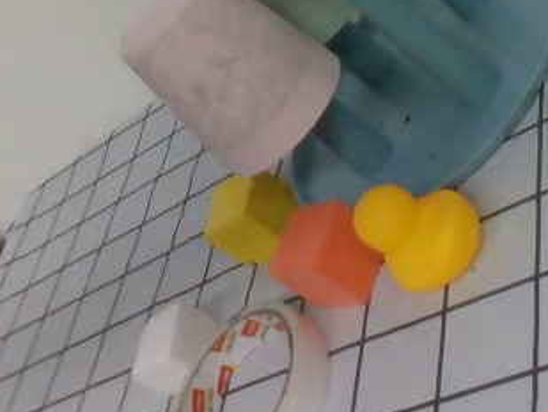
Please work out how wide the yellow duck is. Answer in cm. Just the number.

4.3

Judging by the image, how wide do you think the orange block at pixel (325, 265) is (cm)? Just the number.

4.0

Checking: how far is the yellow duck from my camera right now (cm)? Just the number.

38.0

